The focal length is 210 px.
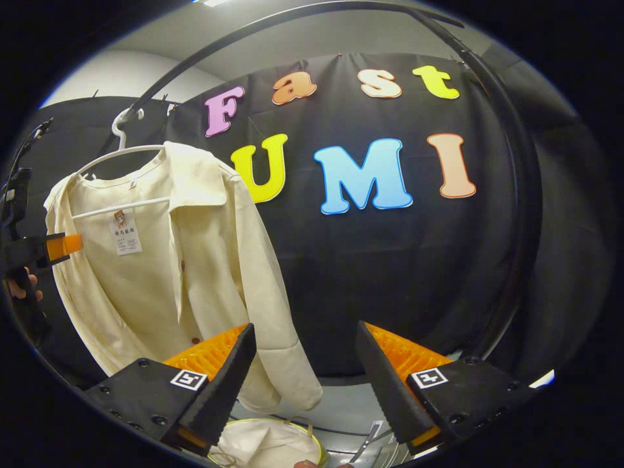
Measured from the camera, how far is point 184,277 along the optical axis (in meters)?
0.23

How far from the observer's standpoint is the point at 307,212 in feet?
2.70

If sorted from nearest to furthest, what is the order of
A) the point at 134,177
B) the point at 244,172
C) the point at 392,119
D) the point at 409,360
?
the point at 409,360 → the point at 134,177 → the point at 392,119 → the point at 244,172

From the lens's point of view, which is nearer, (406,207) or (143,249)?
(143,249)

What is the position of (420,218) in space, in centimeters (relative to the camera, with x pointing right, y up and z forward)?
(42.5, 7.0, 73.4)

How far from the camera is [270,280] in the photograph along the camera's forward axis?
297 millimetres

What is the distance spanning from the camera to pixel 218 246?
257 millimetres

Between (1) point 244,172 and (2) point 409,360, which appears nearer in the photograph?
(2) point 409,360

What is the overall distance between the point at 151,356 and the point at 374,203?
0.86 metres

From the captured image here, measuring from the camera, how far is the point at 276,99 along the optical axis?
793 mm

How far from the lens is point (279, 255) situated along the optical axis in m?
0.87

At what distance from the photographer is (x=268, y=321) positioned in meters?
0.29

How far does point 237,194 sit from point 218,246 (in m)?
0.09

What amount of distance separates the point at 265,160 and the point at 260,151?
5.9cm

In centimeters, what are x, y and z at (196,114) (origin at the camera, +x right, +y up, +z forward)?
(-67.9, 82.2, 89.7)

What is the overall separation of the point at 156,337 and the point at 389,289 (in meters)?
0.82

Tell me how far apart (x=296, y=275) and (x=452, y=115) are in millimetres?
1093

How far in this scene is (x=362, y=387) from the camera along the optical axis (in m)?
0.80

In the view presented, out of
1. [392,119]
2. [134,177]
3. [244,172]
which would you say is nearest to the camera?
[134,177]

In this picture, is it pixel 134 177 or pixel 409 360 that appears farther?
pixel 134 177

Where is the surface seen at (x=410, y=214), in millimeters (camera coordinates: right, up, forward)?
(384, 89, 740)

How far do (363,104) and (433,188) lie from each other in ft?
1.64

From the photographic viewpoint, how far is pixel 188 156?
227 millimetres
